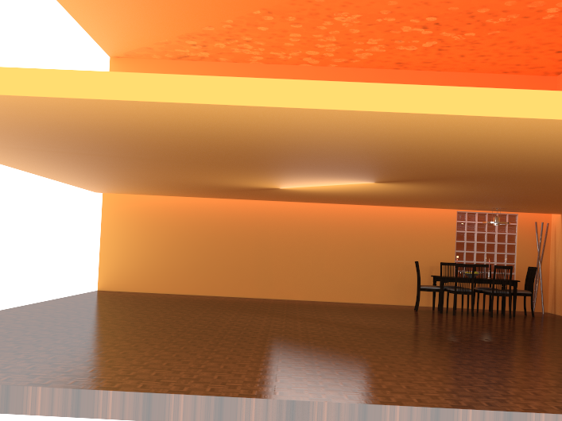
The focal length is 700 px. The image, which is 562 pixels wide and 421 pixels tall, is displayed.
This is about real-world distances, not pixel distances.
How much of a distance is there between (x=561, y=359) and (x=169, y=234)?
7.72m

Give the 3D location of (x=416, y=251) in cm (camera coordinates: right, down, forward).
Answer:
(239, 73, 1248)

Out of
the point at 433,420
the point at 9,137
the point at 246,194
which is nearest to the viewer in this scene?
the point at 433,420

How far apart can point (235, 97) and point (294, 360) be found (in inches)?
93.0

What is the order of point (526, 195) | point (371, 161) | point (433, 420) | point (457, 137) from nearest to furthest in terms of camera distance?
point (433, 420) < point (457, 137) < point (371, 161) < point (526, 195)

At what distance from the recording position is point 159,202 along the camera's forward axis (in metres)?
12.6

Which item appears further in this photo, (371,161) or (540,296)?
(540,296)

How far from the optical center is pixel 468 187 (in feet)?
27.1

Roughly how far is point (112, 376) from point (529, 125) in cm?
308

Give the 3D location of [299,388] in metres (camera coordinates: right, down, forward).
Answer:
(0.12, 1.13, 4.43)

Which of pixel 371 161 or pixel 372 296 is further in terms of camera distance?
pixel 372 296

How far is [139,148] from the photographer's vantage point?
20.5ft

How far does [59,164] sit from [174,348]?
3.01 m

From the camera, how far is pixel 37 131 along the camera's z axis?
5.56m

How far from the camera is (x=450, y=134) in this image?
4.83 m

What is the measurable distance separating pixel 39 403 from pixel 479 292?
8.79 metres

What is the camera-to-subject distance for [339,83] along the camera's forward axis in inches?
165

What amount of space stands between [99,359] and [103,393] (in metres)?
1.12

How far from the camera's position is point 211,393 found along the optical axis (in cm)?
416

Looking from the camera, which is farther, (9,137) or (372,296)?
(372,296)

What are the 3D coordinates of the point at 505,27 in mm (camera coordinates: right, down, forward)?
(3188, -2603, 10134)

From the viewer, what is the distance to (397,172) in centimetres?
717

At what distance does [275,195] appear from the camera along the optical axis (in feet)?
35.5
